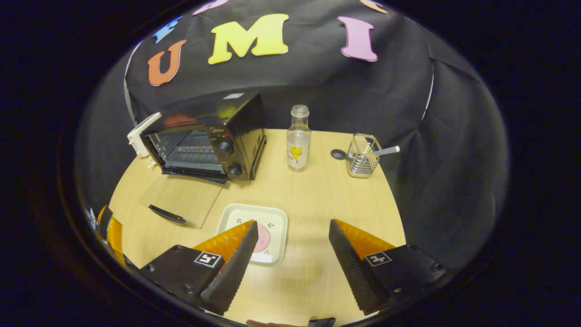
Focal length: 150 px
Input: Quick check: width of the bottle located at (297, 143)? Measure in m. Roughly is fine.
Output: The bottle located at (297, 143): about 0.06 meters.
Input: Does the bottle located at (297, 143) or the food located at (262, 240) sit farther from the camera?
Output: The bottle is deeper.
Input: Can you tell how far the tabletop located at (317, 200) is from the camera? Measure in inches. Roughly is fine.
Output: About 13 inches from the camera.
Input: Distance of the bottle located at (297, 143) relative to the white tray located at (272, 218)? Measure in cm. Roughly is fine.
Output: About 20 centimeters, straight-line.
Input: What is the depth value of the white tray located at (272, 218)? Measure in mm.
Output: 305 millimeters, roughly.
